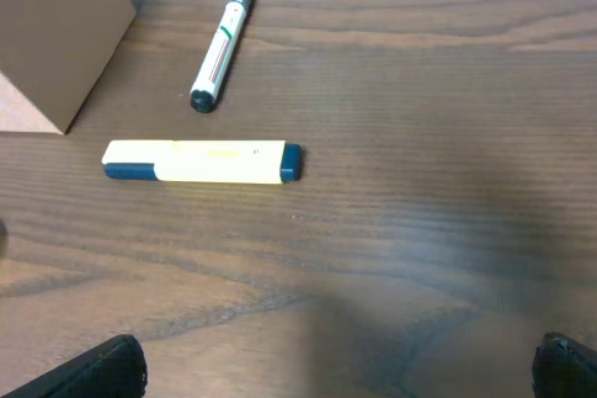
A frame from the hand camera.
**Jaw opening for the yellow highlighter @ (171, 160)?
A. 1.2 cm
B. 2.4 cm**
B

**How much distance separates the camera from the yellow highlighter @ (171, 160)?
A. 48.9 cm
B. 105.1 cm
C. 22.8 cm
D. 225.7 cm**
C

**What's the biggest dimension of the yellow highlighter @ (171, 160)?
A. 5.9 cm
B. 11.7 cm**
B

